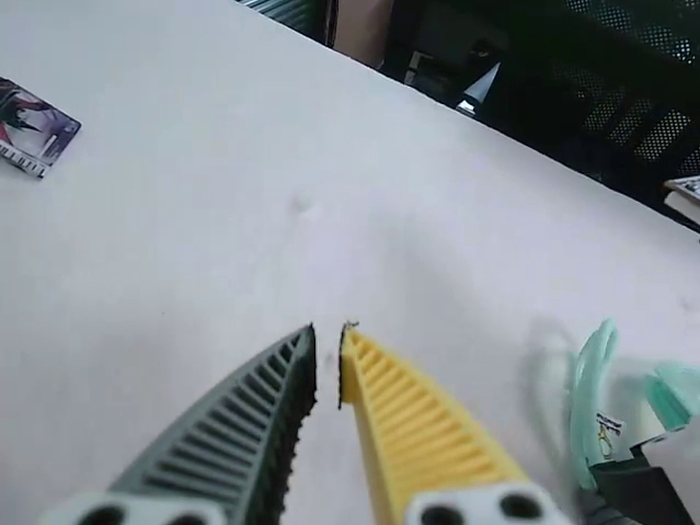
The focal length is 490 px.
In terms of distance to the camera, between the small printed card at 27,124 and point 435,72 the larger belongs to point 435,72.
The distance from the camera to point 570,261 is 14.2 in.
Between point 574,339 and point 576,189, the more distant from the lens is point 576,189.
